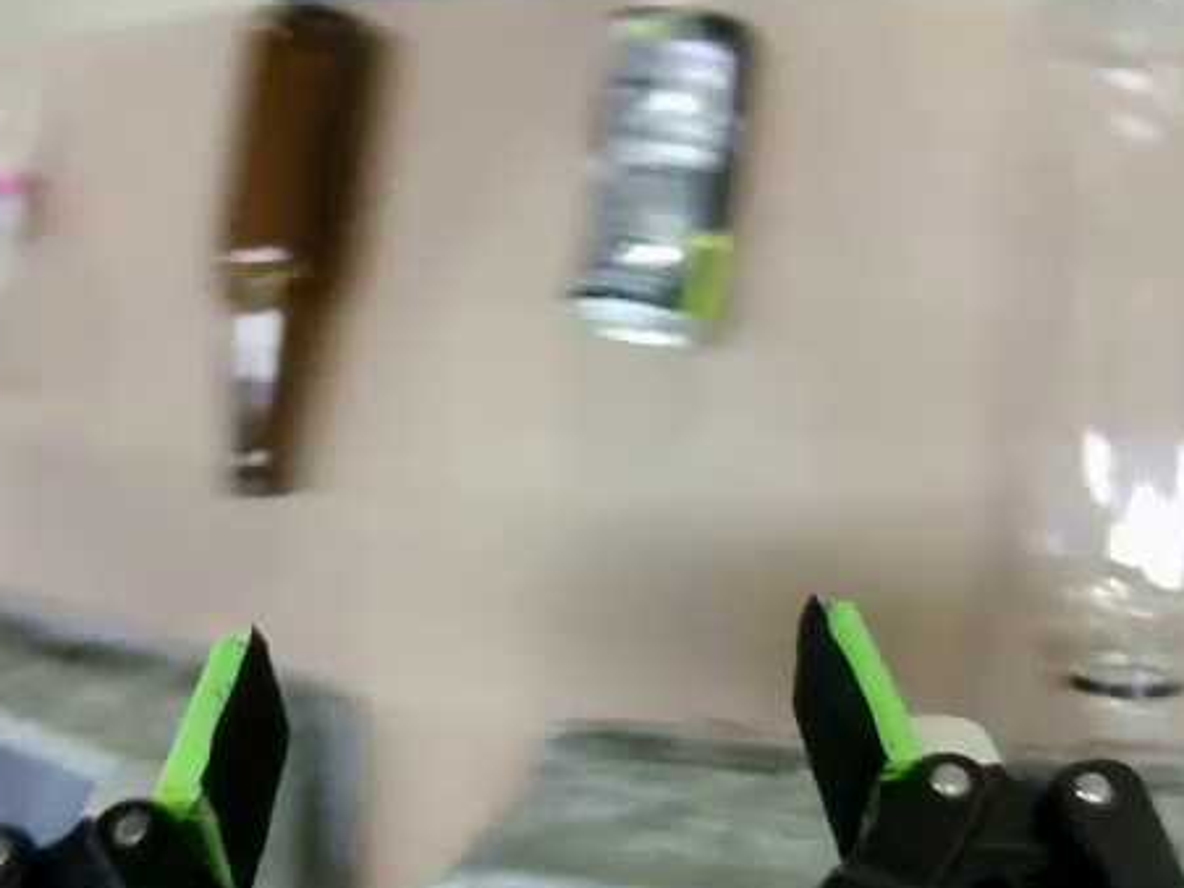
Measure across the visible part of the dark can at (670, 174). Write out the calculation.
Actual span: about 5.1 cm
Endpoints: (589, 165), (740, 183)
Apparent span = sqrt((740 - 589)^2 + (183 - 165)^2) = 152 px
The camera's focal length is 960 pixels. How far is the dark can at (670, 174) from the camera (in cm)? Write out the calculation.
Depth = focal length * actual span / apparent span = 960 * 5.1 / 152 = 32.2 cm
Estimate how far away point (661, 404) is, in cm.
34.3
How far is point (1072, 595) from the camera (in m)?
0.291
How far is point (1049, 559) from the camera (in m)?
0.294
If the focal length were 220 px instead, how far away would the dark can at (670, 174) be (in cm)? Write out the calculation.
Depth = focal length * actual span / apparent span = 220 * 5.1 / 152 = 7.4 cm
